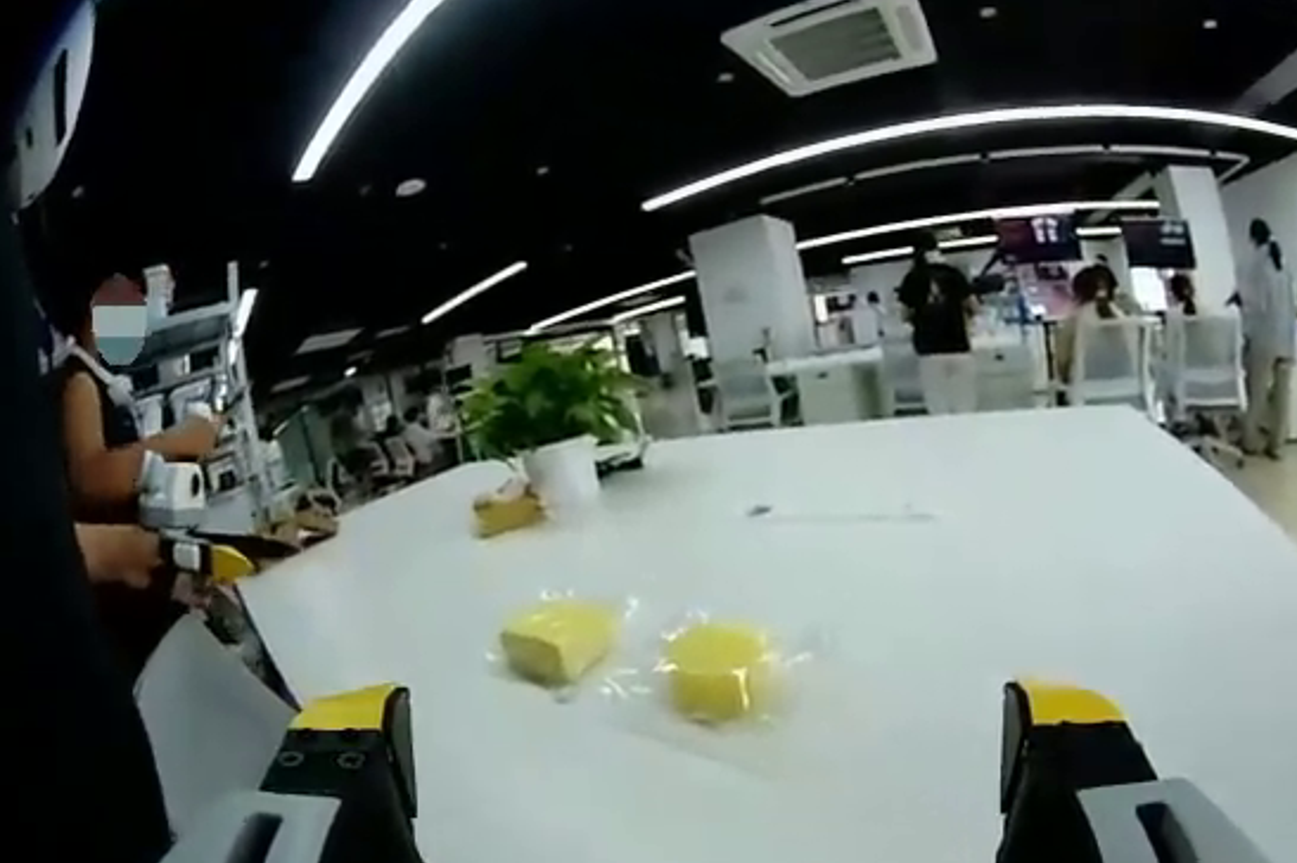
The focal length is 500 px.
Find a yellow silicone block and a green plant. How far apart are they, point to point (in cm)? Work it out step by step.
Yellow silicone block: at (556, 641), depth ≈ 37.8 cm
Green plant: at (551, 397), depth ≈ 89.7 cm
Gap in the image plane ≈ 32.2 cm
Depth gap = 89.7 − 37.8 = 51.9 cm
Total distance = √(gap in the image plane² + depth gap²) = √(32.2² + 51.9²) = 61.1 cm
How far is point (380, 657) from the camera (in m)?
0.46
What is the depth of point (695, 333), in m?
5.90
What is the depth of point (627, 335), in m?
5.72
